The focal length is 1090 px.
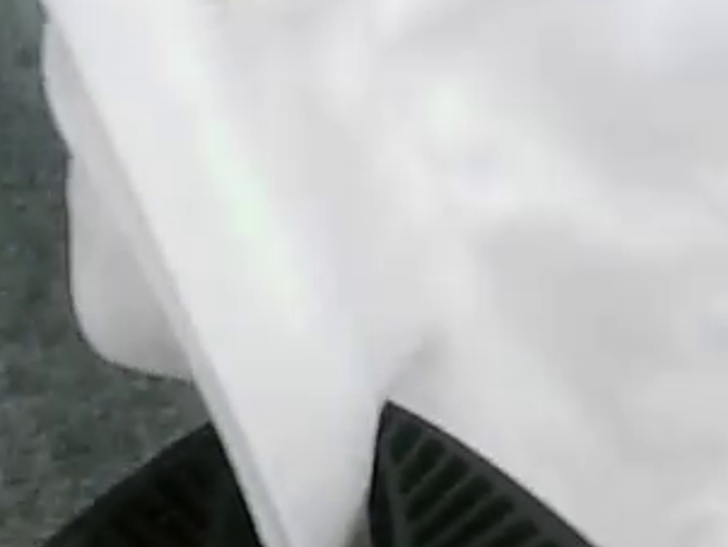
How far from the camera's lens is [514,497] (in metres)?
0.109

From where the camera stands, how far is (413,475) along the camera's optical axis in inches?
4.57

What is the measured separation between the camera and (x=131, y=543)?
103mm

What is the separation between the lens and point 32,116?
6.09 inches

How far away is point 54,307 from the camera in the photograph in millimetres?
167

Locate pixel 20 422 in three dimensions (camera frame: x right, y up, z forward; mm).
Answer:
(-54, -24, 174)

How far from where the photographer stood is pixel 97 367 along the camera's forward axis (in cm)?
17.4

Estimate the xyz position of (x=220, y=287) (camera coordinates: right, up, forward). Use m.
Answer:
(-0.016, -0.002, 0.125)

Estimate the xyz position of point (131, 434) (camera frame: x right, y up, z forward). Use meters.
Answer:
(-0.038, -0.027, 0.181)

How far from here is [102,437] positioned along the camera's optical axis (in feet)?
0.588

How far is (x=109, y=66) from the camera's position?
122mm

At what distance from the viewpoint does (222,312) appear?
125 millimetres
